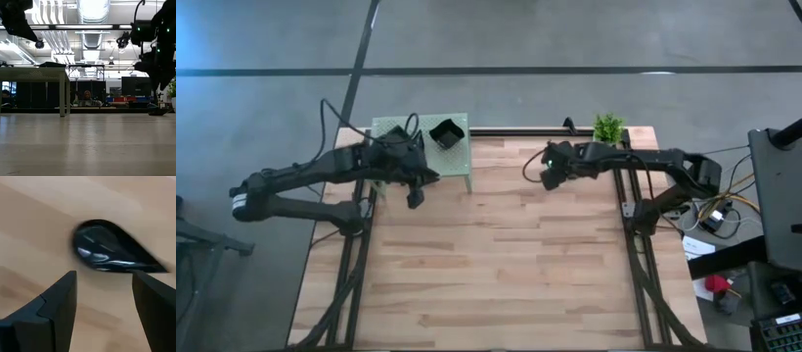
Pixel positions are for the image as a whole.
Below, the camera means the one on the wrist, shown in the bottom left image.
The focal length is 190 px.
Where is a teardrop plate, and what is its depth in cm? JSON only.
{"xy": [109, 253], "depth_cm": 17.7}
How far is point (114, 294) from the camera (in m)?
0.19
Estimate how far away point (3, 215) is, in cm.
18.0
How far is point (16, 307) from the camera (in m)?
0.18
